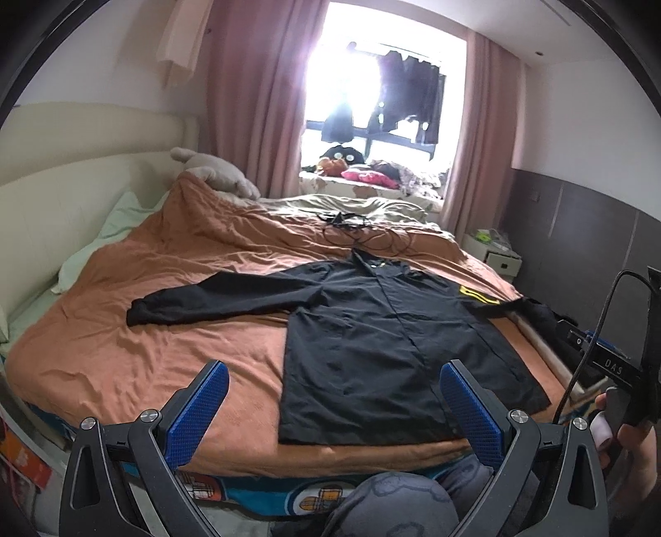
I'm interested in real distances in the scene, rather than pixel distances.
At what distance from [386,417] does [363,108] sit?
100.82 inches

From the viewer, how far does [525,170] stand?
154.7cm

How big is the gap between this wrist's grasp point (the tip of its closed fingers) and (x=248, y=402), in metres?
0.29

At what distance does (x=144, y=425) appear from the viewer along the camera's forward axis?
0.201 feet

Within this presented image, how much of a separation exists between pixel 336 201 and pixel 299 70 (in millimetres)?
1009

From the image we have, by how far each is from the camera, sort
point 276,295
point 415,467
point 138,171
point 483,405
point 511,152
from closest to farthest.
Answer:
point 483,405 < point 415,467 < point 276,295 < point 138,171 < point 511,152

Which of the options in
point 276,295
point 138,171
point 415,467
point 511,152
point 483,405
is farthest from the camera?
point 511,152

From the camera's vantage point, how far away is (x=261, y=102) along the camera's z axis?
1333mm

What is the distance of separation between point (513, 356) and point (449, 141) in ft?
6.96

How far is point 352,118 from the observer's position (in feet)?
6.09

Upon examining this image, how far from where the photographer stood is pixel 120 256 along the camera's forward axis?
595 mm

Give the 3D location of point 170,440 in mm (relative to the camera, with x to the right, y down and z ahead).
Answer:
(-54, 52, 62)

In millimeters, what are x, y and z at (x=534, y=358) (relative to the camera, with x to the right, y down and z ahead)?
(556, 195, 514)

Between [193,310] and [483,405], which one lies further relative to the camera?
[193,310]

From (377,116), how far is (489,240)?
1461 millimetres

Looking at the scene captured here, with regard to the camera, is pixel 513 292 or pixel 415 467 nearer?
pixel 415 467

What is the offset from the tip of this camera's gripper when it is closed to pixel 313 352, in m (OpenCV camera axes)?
(-0.034, 0.089, 0.340)

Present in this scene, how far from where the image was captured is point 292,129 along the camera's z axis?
146.6 centimetres

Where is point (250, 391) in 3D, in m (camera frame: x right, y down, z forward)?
(-0.131, 0.167, 0.370)

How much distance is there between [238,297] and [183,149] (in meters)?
0.98

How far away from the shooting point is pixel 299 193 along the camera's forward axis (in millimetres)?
1738

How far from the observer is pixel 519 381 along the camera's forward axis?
0.43 metres

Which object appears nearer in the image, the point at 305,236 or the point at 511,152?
the point at 305,236

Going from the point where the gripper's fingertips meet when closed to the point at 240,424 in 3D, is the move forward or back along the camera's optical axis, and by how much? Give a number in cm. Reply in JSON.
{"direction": "forward", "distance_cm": 17.9}

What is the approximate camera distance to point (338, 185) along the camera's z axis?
1.78 m

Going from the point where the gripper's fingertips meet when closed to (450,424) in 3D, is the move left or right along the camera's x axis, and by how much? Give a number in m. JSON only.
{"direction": "right", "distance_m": 0.194}

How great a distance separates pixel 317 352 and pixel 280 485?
0.27m
